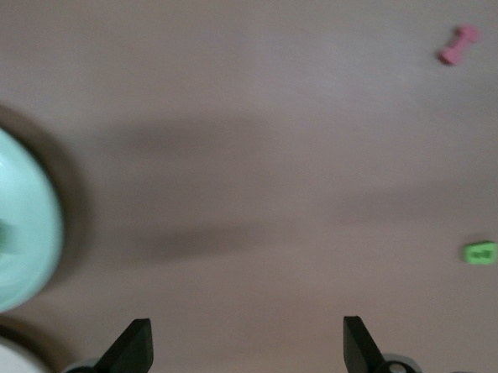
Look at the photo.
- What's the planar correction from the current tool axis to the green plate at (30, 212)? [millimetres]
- Move 212 millimetres to the left and 35 millimetres up.
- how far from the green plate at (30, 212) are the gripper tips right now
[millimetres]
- 259 millimetres away.
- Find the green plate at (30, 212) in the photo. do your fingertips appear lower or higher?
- The fingertips are lower in the photo.
